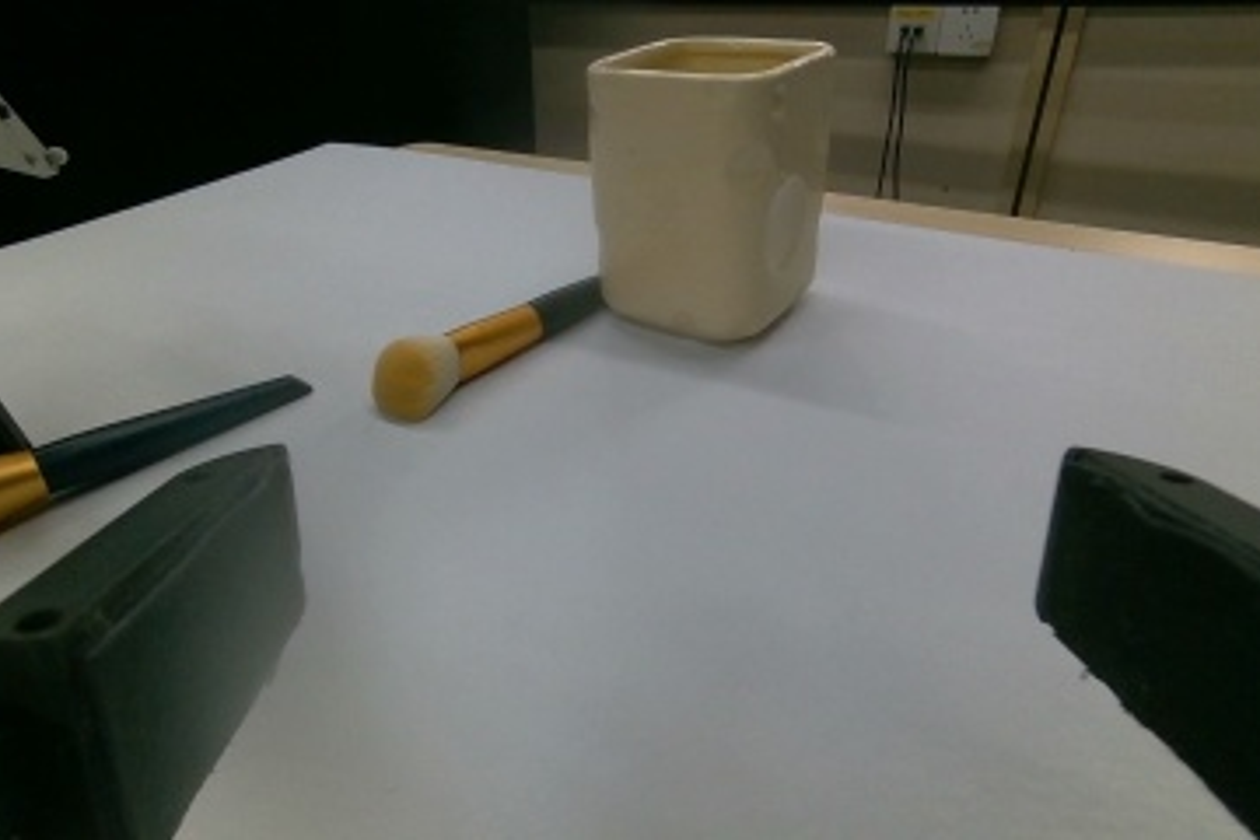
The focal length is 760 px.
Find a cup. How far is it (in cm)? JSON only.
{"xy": [708, 106], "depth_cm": 26.7}
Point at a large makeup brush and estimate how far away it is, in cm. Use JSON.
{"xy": [425, 362], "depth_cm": 28.6}
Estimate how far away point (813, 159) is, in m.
0.307
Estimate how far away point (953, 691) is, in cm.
17.8
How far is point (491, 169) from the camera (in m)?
0.577
